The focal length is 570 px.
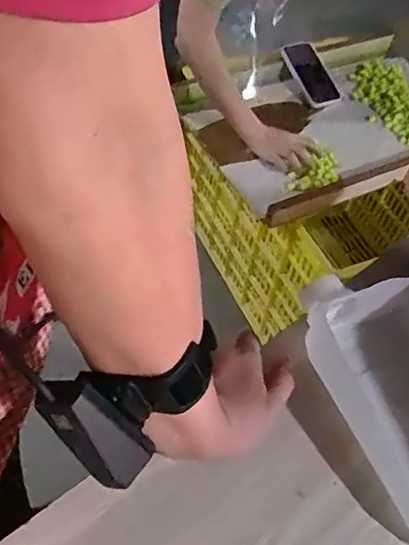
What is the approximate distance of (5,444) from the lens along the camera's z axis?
1.661 feet

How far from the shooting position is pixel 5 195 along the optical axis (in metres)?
0.216

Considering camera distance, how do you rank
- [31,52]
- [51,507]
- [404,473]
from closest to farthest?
[31,52] → [51,507] → [404,473]

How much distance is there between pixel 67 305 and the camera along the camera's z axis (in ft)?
0.877

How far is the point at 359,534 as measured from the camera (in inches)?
14.98

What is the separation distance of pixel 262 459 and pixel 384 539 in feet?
0.317

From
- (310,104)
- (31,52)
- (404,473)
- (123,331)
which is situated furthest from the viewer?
(310,104)

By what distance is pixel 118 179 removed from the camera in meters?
0.226

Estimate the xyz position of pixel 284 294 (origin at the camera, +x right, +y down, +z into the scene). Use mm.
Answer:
(158, 45, 1117)

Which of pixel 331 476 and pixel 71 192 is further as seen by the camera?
pixel 331 476

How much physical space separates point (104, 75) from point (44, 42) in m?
0.022

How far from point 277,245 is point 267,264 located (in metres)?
0.067

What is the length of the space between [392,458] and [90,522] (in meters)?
0.218

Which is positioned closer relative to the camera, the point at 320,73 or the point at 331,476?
the point at 331,476

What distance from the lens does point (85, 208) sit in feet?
0.737

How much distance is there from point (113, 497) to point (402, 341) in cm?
26.7

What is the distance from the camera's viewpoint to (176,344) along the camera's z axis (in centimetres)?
29.2

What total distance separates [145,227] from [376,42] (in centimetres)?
113.7

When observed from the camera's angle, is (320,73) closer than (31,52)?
No

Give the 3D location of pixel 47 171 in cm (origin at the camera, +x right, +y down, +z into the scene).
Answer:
(-5.6, -3.6, 20.6)

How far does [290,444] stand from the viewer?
0.411 metres

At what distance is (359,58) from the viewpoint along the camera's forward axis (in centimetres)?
123.8

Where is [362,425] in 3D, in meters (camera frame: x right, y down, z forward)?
(0.119, 0.116, 0.424)
